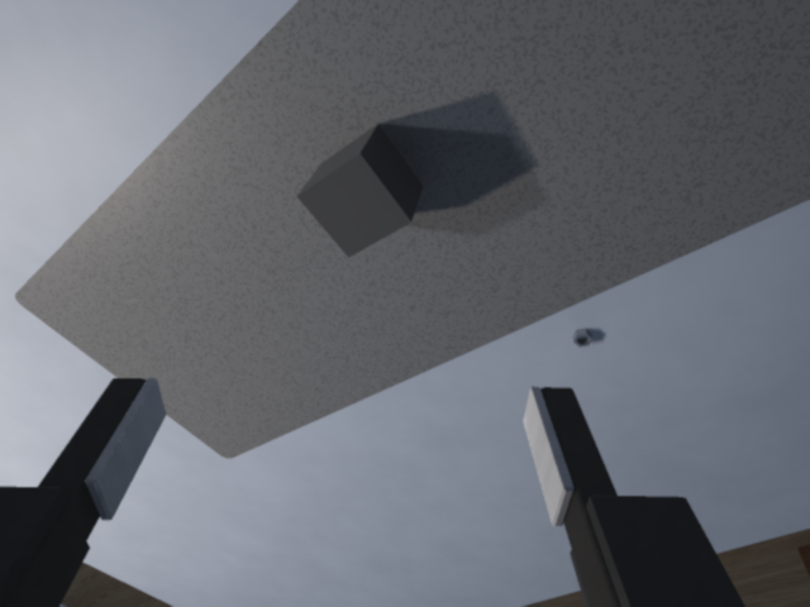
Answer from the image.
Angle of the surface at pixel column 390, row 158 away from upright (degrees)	0
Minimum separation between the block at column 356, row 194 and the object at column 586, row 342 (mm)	126
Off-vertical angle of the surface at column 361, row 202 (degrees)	90
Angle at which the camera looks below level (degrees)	51
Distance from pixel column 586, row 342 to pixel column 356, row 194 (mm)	166
